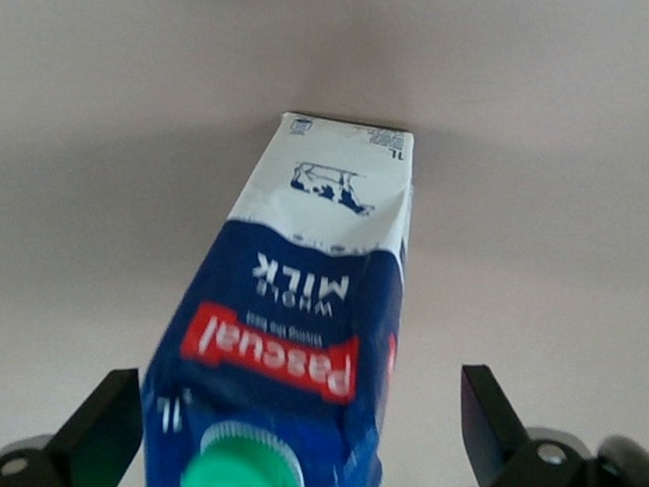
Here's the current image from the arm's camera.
the green cap horizontal side vs hand:
Left.
distance from camera to the green cap:
14 cm.
